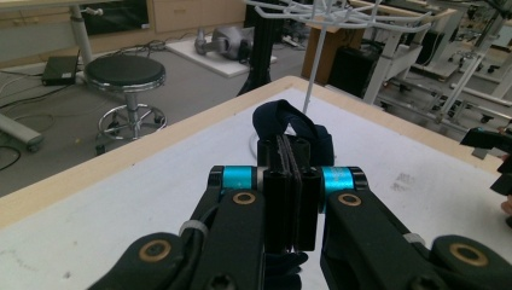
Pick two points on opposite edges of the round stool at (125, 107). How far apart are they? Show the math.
Real span ≈ 40.2 cm
Edge pixels: (124, 55), (126, 139)
Span in pixels = √((126 − 124)² + (139 − 55)²) = 84 px
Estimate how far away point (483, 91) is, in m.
2.702
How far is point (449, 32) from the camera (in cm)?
292.3
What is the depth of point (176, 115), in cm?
164.5
